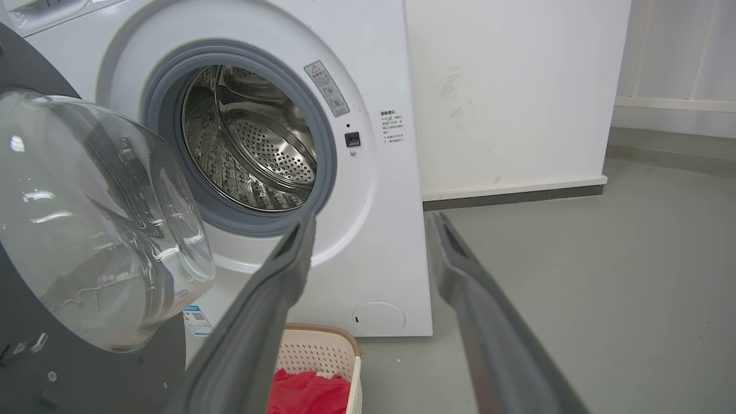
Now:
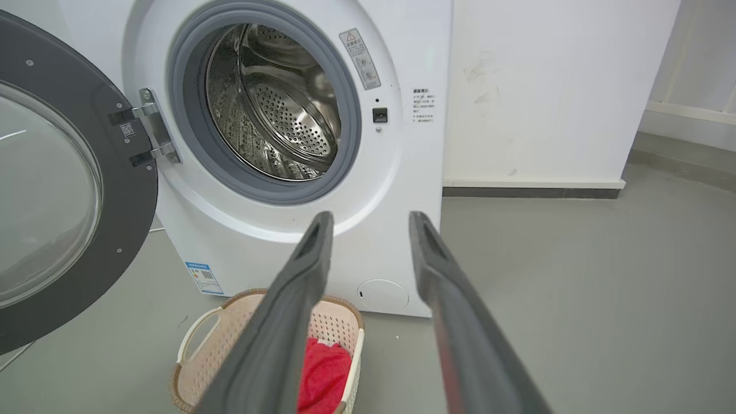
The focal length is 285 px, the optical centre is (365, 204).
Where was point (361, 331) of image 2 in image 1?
[357, 358]
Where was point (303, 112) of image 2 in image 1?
[284, 143]
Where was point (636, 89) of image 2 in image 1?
[603, 88]
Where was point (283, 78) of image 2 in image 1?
[261, 112]
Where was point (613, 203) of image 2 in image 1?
[599, 199]
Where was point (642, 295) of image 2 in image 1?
[639, 288]
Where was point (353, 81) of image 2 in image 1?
[323, 110]
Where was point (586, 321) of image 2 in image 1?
[586, 320]
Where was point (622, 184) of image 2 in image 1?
[604, 179]
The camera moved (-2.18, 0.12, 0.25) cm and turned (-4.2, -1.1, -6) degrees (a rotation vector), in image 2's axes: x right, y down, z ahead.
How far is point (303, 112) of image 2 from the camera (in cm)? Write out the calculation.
Match in image 1: (284, 143)
Lens distortion: small
Without the rotation = (284, 143) rotated by (4.2, 1.1, 6) degrees = (296, 113)
Parallax in x = 296 − 303 = -7 px, too small to triangulate
Depth ≈ 86.2 cm
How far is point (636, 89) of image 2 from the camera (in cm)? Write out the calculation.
Match in image 1: (603, 88)
Lens distortion: too large to triangulate
Depth ≈ 85.3 cm
